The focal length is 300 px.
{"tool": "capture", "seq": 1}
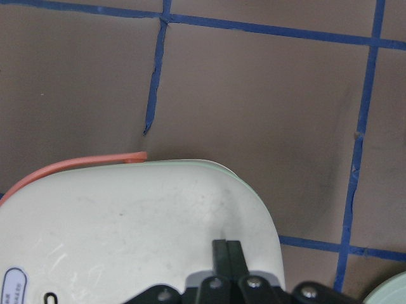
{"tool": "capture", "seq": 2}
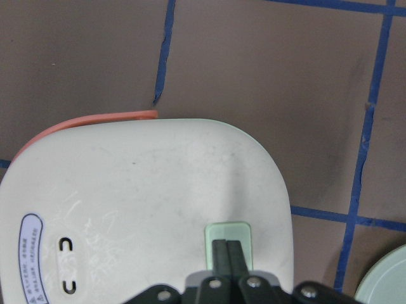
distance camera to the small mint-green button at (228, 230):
6 inches
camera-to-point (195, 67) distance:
14 inches
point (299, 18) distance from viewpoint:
13 inches
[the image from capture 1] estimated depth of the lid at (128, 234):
6 inches
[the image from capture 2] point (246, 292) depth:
4 inches
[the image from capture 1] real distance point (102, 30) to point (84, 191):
10 inches
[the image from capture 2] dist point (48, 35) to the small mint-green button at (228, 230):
13 inches
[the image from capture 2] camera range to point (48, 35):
14 inches
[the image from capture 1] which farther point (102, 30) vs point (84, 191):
Point (102, 30)
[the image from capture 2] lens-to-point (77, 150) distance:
7 inches
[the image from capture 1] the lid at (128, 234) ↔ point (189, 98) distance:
9 inches
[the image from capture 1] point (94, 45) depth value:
14 inches
